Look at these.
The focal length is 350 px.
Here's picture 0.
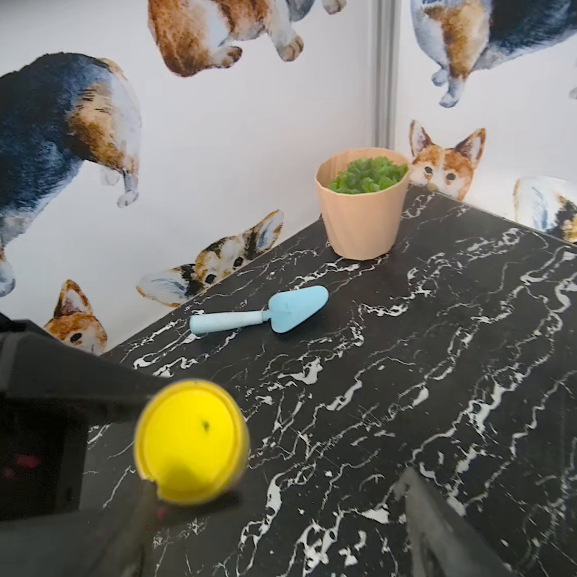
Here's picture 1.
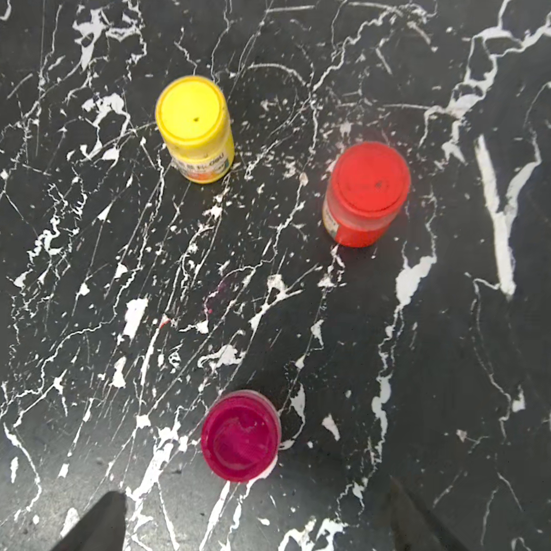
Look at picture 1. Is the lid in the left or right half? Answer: right
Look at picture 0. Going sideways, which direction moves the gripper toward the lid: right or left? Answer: left
